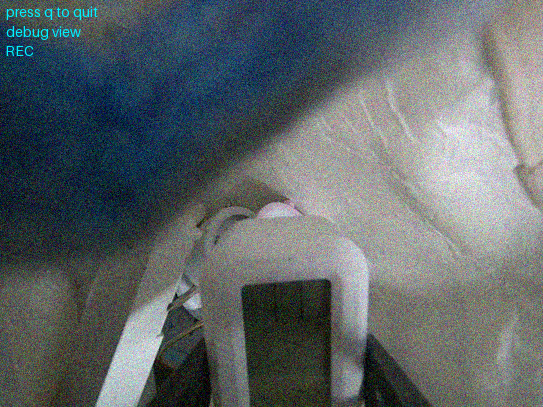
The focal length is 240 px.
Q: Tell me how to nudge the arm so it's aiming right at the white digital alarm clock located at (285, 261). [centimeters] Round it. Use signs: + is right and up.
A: (0, 4)
